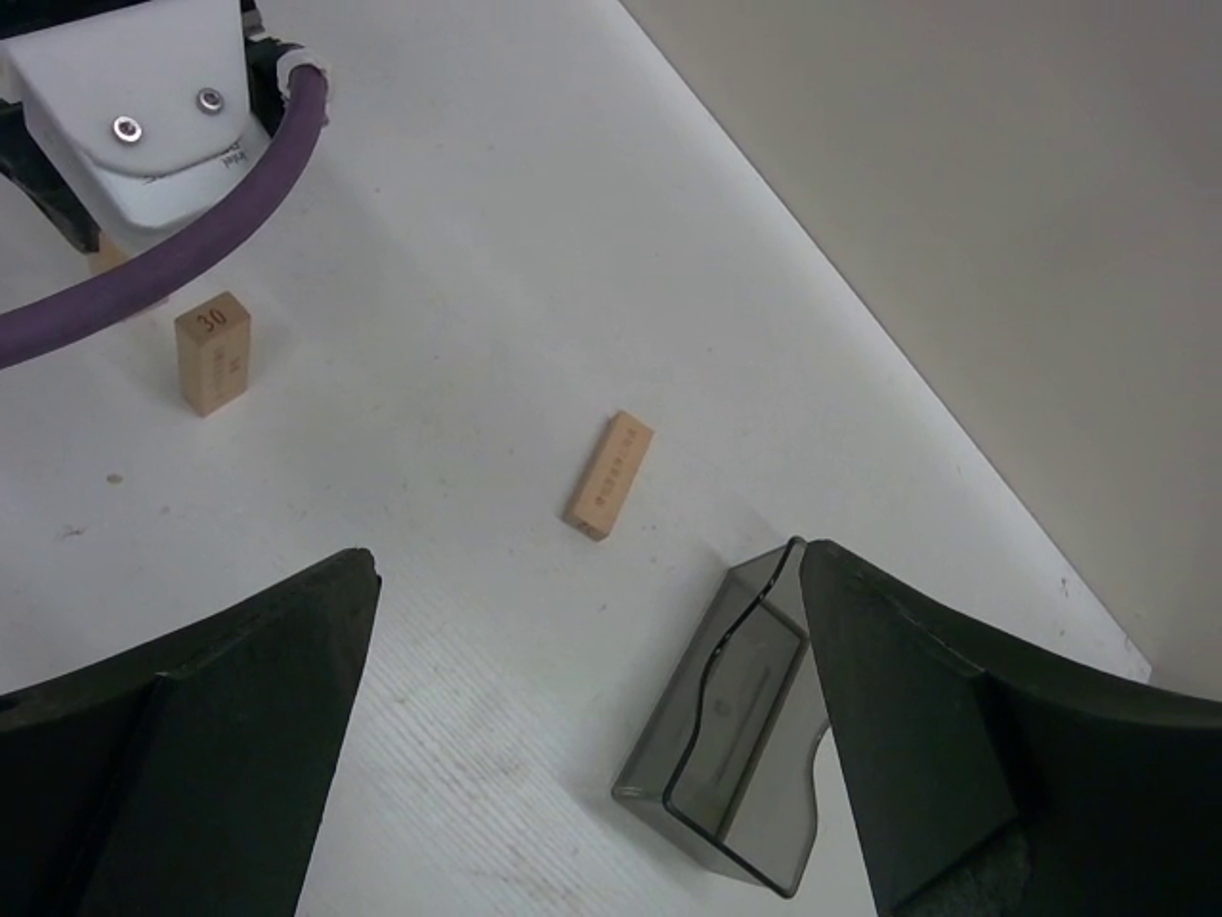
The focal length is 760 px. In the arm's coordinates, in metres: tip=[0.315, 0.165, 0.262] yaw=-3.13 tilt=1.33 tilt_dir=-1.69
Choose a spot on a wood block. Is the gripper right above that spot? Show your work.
Wood block: pixel (596, 505)
Going straight down, the gripper lands at: (367, 701)
Gap right in the image ~ 0.107 m
Gap up in the image ~ 0.107 m
Image right, in the arm's axes = (cos(yaw), sin(yaw)) = (cos(-3.13), sin(-3.13)) = (-1.000, -0.012)
Image up, in the arm's axes = (-sin(yaw), cos(yaw)) = (0.012, -1.000)
Move = gap right * image right + gap up * image up = 0.107 * (-1.000, -0.012) + 0.107 * (0.012, -1.000) = (-0.106, -0.108) m
Goal = tip + move = (0.315, 0.165) + (-0.106, -0.108) = (0.209, 0.057) m
Length of the move = sqrt((-0.106)**2 + (-0.108)**2) = 0.151 m
Lined up (within 0.02 m)? 0.151 >= 0.02, so no
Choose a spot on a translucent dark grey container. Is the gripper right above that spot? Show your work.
Translucent dark grey container: pixel (739, 812)
Going straight down, the gripper lands at: (367, 701)
Gap right in the image ~ 0.197 m
Gap up in the image ~ -0.050 m
Image right, in the arm's axes = (cos(yaw), sin(yaw)) = (cos(-3.13), sin(-3.13)) = (-1.000, -0.012)
Image up, in the arm's axes = (-sin(yaw), cos(yaw)) = (0.012, -1.000)
Move = gap right * image right + gap up * image up = 0.197 * (-1.000, -0.012) + (-0.050) * (0.012, -1.000) = (-0.198, 0.048) m
Goal = tip + move = (0.315, 0.165) + (-0.198, 0.048) = (0.117, 0.213) m
Length of the move = sqrt((-0.198)**2 + 0.048**2) = 0.204 m
Lined up (within 0.02 m)? 0.204 >= 0.02, so no
